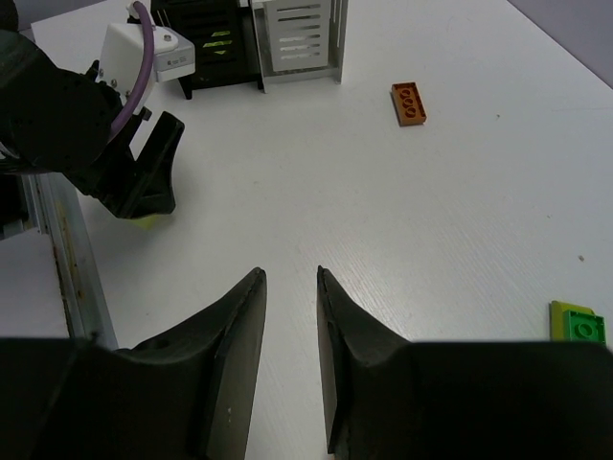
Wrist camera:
Looking at the image, does the green brick near x=581, y=326 sit to the right of the end effector? Return a boolean.
Answer:
True
the depth at the green brick near x=581, y=326?
Answer:
The photo places the green brick near x=581, y=326 at a depth of 34.9 centimetres.
